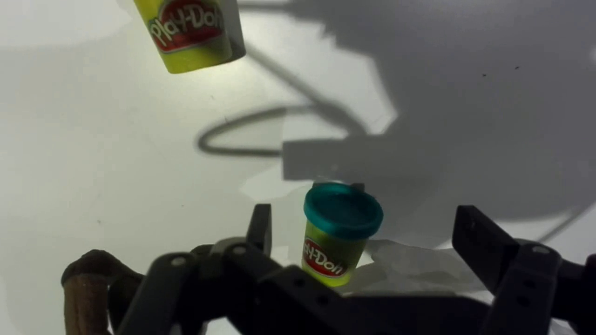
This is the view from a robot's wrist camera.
width of the teal lid at pixel column 342, row 211 in scene: 5.0 cm
